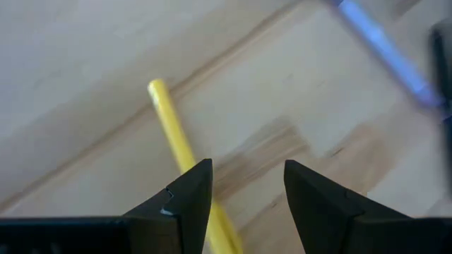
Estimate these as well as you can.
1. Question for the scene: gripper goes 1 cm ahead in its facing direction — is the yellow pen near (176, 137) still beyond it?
Yes
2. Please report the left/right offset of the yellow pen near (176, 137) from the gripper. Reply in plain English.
Roughly 4.1 cm left.
